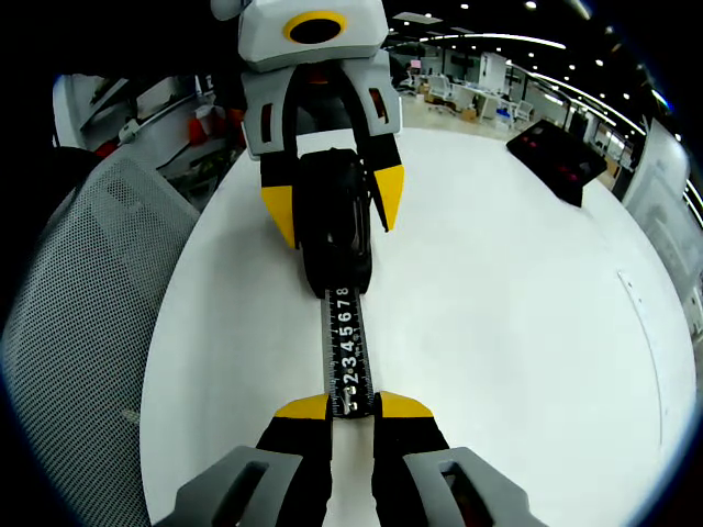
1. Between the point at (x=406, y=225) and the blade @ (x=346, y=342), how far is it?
12.6 cm.
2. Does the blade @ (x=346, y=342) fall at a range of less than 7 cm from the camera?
Nope.
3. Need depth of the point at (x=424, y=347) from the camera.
14.0 cm.
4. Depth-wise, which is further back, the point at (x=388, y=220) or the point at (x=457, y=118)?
The point at (x=457, y=118).
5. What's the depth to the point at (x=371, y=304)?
16.0 cm.
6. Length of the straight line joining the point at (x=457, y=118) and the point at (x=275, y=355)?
399.3 cm.
